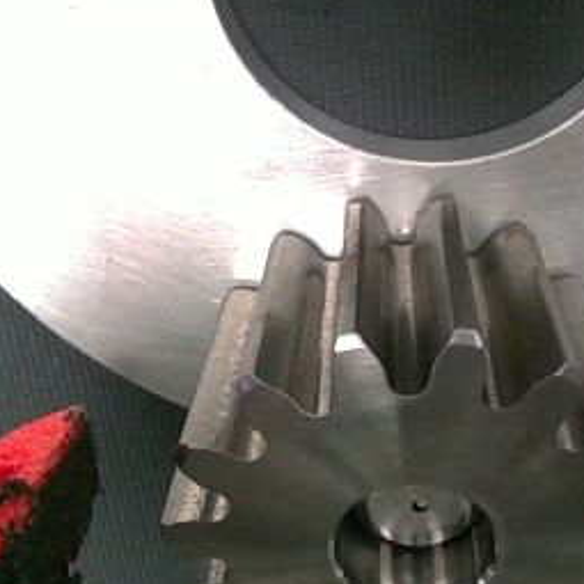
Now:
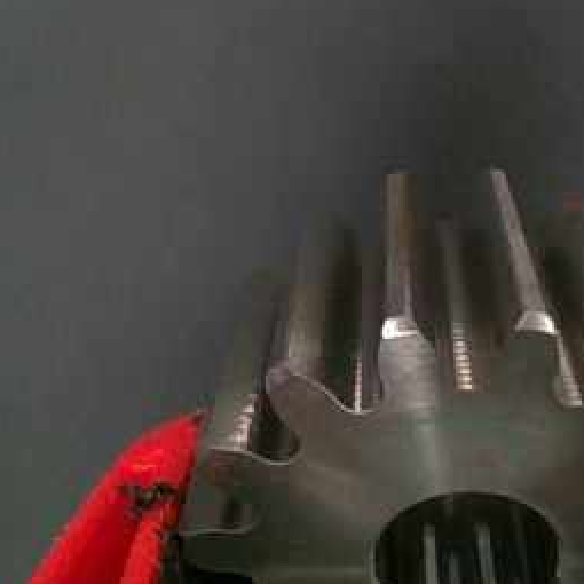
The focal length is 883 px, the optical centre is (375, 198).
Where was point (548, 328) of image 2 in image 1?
on the gripper
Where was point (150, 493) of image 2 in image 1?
on the gripper
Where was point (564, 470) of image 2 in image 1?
on the gripper
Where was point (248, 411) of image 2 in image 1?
on the gripper
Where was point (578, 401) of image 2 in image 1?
on the gripper
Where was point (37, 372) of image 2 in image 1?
out of view
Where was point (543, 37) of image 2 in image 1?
out of view
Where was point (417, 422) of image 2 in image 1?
moved
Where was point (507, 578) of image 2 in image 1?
on the gripper
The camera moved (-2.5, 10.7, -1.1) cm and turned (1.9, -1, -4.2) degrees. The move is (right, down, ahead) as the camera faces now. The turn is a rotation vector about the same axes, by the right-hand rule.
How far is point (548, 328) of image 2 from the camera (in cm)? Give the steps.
In image 1: it moves with the camera, so can't triangulate
Depth by eye: about 6.8 cm
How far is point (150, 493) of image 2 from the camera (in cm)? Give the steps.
In image 1: it moves with the camera, so can't triangulate
Depth by eye: about 7.6 cm
